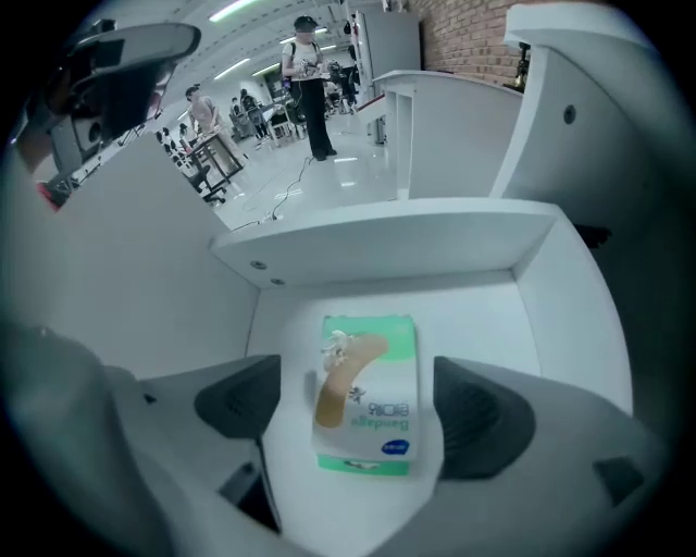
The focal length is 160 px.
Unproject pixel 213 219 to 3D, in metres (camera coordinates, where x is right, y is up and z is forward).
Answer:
(-0.128, 0.053, 0.120)

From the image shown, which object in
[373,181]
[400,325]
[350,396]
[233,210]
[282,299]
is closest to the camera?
[350,396]

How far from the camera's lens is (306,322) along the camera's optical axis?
0.16 meters

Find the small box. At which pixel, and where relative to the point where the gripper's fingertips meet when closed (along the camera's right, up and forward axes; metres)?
(368, 397), offset (0.018, -0.033, -0.005)

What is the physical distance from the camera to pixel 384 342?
0.12 m

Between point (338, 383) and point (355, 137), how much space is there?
2.82 metres

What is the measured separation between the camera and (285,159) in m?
1.98

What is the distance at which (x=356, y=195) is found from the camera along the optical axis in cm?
123.3

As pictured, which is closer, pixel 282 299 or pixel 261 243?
pixel 261 243

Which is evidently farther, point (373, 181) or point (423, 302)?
point (373, 181)

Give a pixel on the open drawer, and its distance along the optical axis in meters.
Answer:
(384, 233), 0.104 meters

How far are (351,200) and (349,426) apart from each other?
131.6 centimetres

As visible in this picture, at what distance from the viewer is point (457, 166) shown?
1.770ft

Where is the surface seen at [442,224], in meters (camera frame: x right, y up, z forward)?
(0.057, 0.034, 0.095)

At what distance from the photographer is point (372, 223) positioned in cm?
9.6

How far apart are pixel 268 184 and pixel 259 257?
2.07 meters

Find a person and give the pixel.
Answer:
(309,82)

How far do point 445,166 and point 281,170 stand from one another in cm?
200.8

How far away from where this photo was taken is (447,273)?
15.2 cm

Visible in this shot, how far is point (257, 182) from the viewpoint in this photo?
176.5 centimetres
